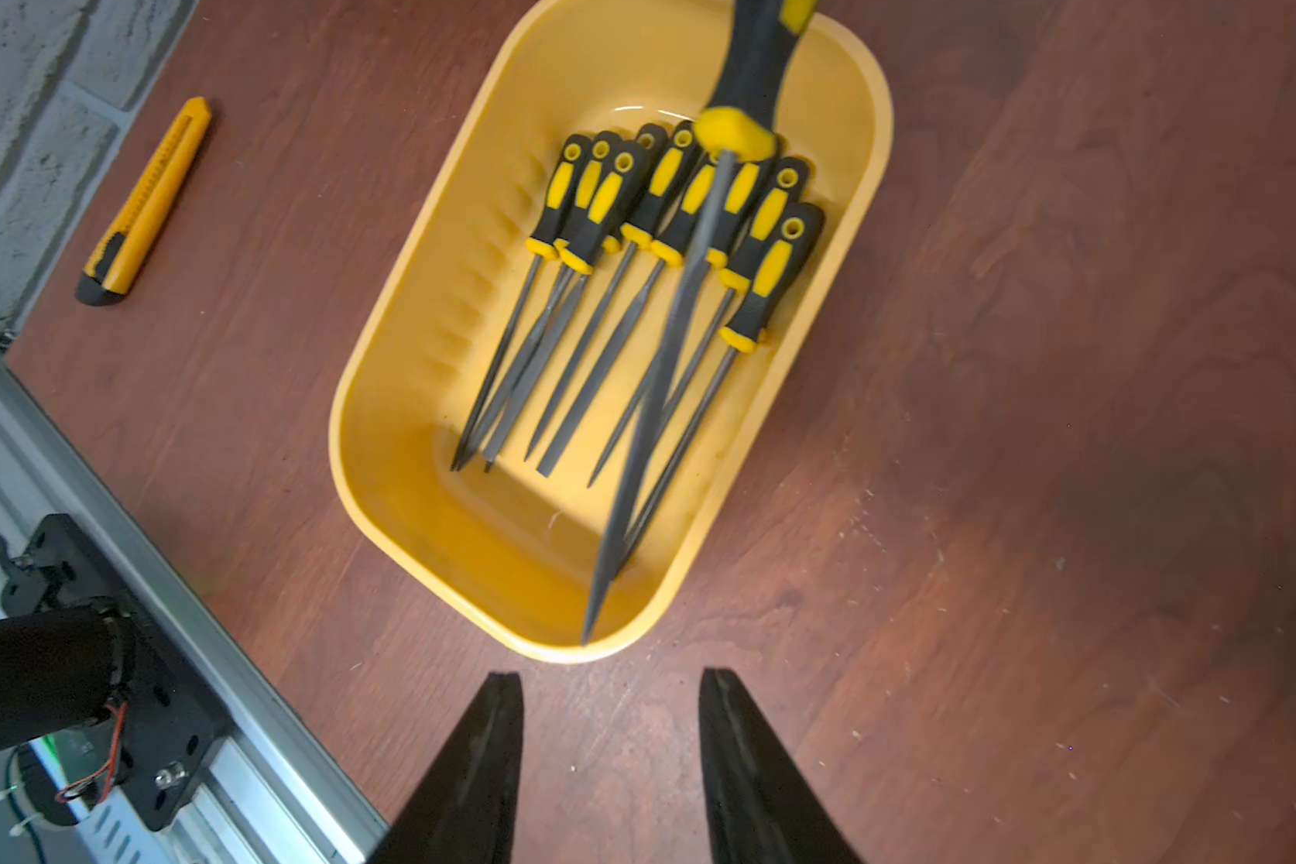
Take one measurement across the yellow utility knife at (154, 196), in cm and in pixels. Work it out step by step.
Actual size: about 15.3 cm
Edge pixels: (90, 305), (208, 107)
Size in the image = sqrt((208 - 90)^2 + (305 - 107)^2) = 230 px
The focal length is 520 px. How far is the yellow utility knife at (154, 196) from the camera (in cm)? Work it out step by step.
Depth = focal length * actual size / size in the image = 520 * 15.3 / 230 = 34.6 cm
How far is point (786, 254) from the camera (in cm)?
22.5
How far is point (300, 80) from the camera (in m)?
0.352
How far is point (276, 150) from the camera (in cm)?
35.0
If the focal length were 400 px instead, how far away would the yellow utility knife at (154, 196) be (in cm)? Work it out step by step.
Depth = focal length * actual size / size in the image = 400 * 15.3 / 230 = 26.6 cm
